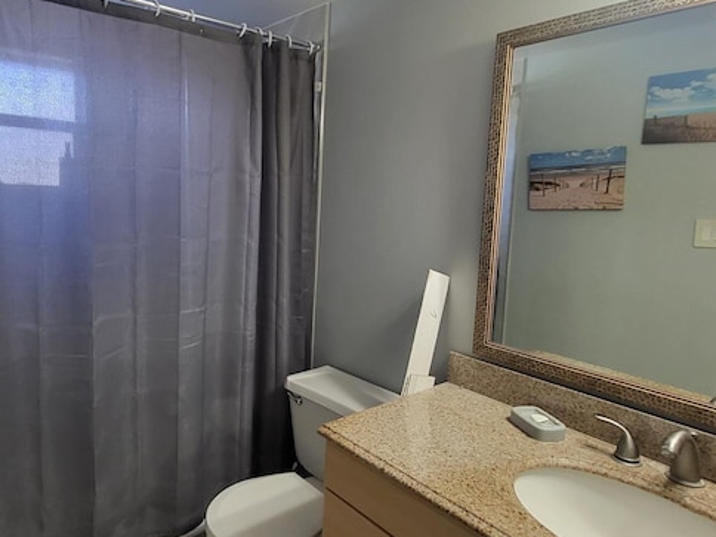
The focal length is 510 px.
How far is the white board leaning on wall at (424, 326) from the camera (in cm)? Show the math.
Edges: (442, 272), (415, 393)
Actual size ~ 37.9 cm
Size in pixels = sqrt((442 - 415)**2 + (393 - 272)**2) = 124 px
Depth = focal length * actual size / size in pixels = 510 * 37.9 / 124 = 155.9 cm
